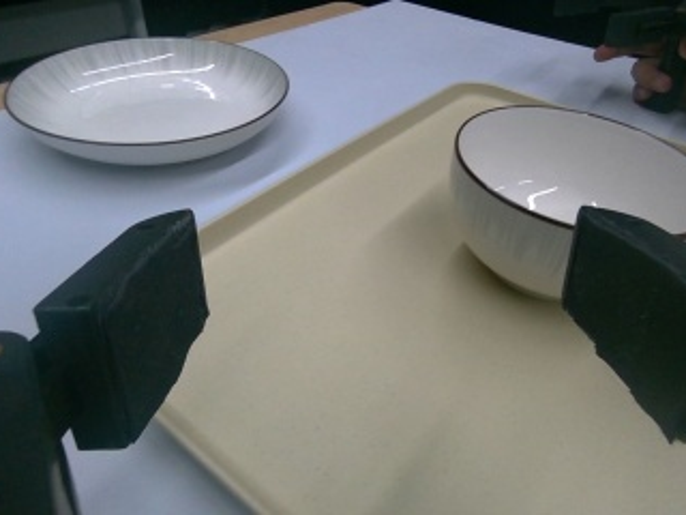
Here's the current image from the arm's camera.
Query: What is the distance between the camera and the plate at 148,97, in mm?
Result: Approx. 364 millimetres.
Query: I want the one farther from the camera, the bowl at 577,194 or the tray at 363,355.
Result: The bowl.
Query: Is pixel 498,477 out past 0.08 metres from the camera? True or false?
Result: True.
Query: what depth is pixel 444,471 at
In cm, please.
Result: Approx. 16.4 centimetres.
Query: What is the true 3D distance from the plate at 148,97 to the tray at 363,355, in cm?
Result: Approx. 28.3 centimetres.
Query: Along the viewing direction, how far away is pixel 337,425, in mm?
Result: Approx. 174 millimetres.
